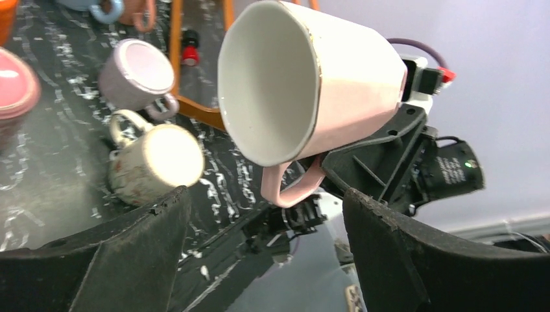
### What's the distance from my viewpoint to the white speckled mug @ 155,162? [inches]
15.0 inches

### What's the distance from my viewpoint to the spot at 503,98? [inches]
24.4 inches

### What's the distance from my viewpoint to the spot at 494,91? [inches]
24.6 inches

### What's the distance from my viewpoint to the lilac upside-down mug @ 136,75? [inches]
17.2 inches

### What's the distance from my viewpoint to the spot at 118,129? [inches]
18.7 inches

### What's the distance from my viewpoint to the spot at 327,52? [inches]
4.8 inches

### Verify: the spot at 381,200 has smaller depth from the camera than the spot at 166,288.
No

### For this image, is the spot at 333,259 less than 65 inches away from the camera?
Yes

